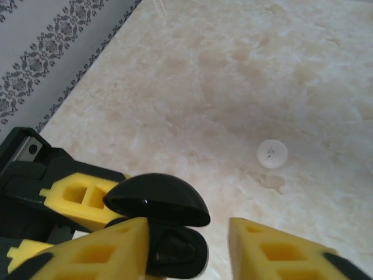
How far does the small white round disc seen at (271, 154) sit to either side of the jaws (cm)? right: 13.8 cm
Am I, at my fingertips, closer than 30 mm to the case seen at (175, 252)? yes
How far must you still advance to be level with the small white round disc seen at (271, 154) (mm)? ~255 mm
